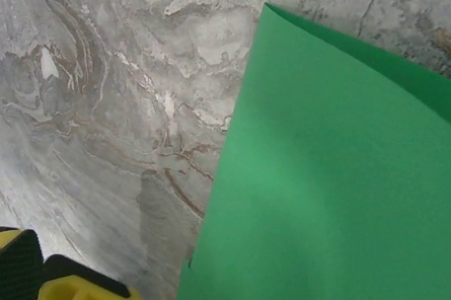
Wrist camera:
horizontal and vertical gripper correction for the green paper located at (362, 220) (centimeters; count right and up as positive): 3.6, 1.0
